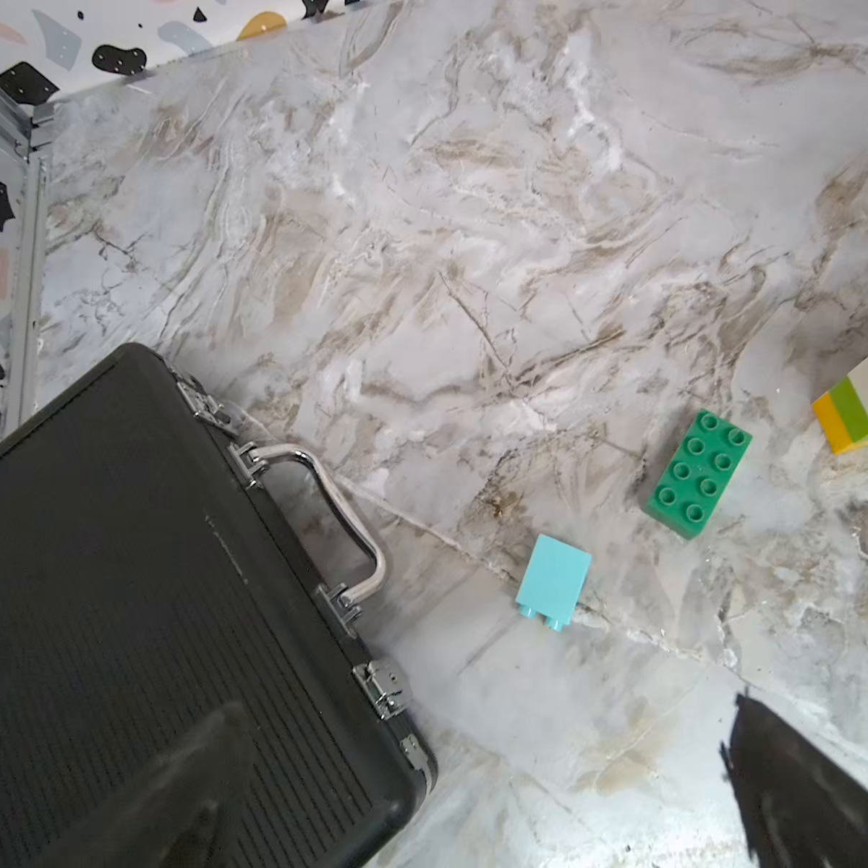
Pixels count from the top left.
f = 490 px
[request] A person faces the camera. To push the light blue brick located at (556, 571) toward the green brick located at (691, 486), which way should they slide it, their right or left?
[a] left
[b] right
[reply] [a]
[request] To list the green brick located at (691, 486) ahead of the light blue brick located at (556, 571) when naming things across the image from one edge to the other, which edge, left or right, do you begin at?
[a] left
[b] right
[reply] [b]
